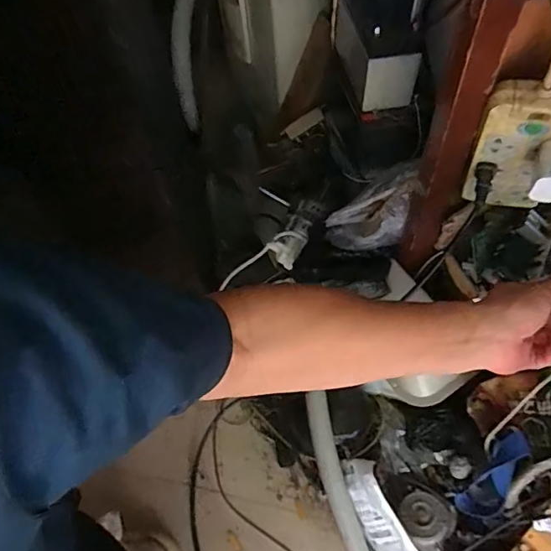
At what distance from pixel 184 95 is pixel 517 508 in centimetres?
97.6

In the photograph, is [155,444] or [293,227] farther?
[155,444]

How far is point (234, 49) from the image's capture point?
97.4 centimetres

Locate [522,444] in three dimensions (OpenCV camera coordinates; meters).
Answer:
(0.283, 0.192, 0.578)

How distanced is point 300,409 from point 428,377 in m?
0.27

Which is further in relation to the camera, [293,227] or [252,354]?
[293,227]

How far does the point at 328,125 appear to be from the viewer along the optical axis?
83.1 cm

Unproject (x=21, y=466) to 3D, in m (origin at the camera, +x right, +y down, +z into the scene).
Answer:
(-0.116, 0.087, 0.227)

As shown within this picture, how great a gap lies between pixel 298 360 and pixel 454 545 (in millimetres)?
566

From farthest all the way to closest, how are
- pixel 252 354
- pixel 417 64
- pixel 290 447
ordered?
pixel 290 447 > pixel 417 64 > pixel 252 354

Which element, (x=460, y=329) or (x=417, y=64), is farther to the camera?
(x=417, y=64)

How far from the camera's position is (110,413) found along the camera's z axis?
0.26 m

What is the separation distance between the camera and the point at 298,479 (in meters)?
0.88

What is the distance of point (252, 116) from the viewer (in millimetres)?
1053

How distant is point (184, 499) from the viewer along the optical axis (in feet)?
3.17

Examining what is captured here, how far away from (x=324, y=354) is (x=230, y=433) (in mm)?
578

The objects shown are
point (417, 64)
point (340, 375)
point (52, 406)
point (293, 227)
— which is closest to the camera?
point (52, 406)

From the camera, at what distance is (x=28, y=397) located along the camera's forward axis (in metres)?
0.21

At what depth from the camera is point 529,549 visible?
653 mm

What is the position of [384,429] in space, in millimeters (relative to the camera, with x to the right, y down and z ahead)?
(187, 264, 865)

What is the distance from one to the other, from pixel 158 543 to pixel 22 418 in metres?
0.70

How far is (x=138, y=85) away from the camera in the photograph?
3.583 ft

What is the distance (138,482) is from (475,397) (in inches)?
26.47
